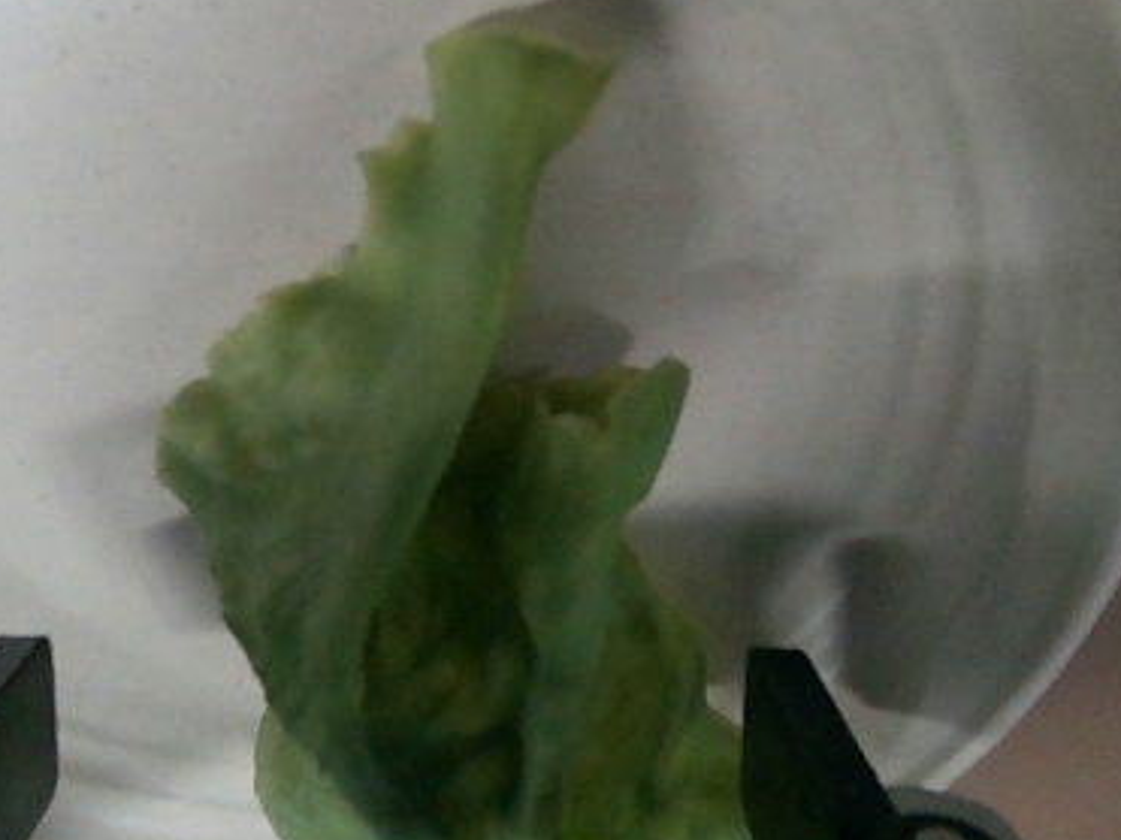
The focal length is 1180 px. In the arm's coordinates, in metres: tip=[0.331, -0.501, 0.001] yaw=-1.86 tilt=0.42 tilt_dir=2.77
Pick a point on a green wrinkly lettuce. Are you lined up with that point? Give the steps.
Green wrinkly lettuce: pixel (497, 732)
Where the gripper would land: (401, 703)
Gap right in the image ≈ 0.014 m
Gap up in the image ≈ 0.033 m (measured in the arm's xy plane; from this camera angle, the point appears below the landing spot)
Image right, in the arm's axes = (cos(yaw), sin(yaw)) = (cos(-1.86), sin(-1.86)) = (-0.285, -0.958)
Image up, in the arm's axes = (-sin(yaw), cos(yaw)) = (0.958, -0.285)
Move = gap right × image right + gap up × image up = 0.014 × (-0.285, -0.958) + 0.033 × (0.958, -0.285) = (0.028, -0.023) m
Target = tip + move = (0.331, -0.501) + (0.028, -0.023) = (0.359, -0.524) m
Length of the move = √(0.028² + (-0.023)²) = 0.036 m
Lined up (within 0.02 m)? 0.036 ≥ 0.02, so no
